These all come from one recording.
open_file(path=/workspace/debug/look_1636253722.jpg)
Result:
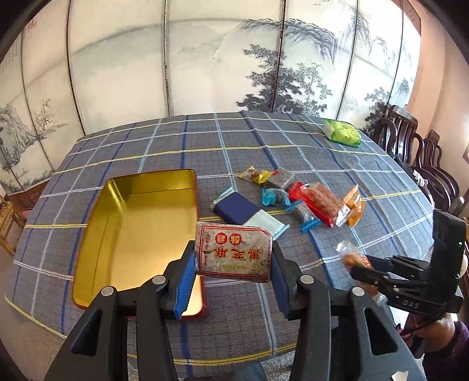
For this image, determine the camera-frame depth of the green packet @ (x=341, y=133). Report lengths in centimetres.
51.6
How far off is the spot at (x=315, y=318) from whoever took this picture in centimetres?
5.0
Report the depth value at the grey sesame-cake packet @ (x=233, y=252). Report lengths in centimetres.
10.4
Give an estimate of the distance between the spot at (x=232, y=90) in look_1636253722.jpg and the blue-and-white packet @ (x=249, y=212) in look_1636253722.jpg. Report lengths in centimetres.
67.0
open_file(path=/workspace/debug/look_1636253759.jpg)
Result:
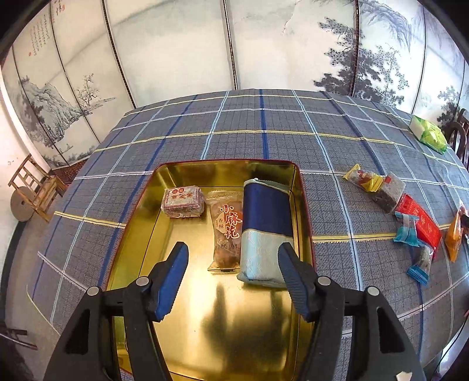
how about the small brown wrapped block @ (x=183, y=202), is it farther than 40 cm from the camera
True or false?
false
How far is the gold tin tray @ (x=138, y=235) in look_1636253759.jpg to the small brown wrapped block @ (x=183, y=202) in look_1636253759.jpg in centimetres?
6.7
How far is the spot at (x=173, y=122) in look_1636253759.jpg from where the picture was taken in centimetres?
40.6
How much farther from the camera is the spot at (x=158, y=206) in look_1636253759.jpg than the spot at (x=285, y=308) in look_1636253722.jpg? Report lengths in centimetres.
16.1
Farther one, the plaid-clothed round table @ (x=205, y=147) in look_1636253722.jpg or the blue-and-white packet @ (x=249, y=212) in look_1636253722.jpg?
plaid-clothed round table
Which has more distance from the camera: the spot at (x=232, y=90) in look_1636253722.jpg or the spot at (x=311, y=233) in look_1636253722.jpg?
spot at (x=232, y=90) in look_1636253722.jpg
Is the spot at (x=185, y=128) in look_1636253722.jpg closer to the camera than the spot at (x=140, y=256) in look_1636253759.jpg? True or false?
false
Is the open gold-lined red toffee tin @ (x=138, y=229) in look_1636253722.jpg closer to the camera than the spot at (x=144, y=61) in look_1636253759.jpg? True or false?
true
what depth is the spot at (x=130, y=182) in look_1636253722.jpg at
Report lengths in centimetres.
30.0
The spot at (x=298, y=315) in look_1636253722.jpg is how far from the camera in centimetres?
6.1
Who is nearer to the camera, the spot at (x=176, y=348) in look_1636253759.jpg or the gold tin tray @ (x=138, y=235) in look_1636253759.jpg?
spot at (x=176, y=348) in look_1636253759.jpg
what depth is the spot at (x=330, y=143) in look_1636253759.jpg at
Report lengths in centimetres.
29.0
